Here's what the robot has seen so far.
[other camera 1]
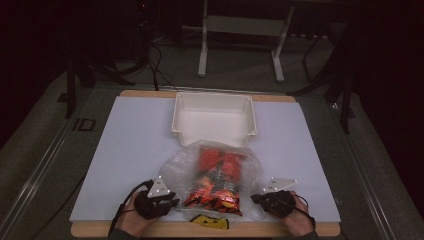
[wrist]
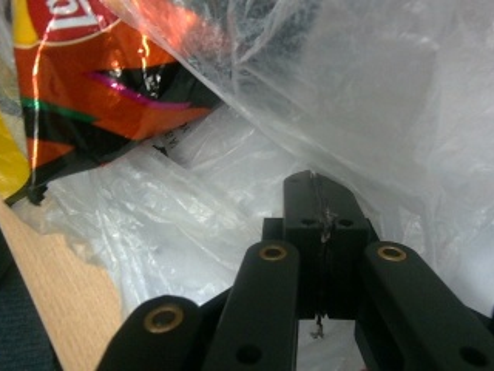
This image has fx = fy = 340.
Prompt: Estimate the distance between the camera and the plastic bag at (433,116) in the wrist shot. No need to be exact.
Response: The z-distance from the camera to the plastic bag at (433,116) in the wrist shot is 5 inches.

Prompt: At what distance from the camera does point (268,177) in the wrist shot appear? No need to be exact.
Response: Point (268,177) in the wrist shot has a depth from the camera of 5 inches.

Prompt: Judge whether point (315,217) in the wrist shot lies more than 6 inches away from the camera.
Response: no

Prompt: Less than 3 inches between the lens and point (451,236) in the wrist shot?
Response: no

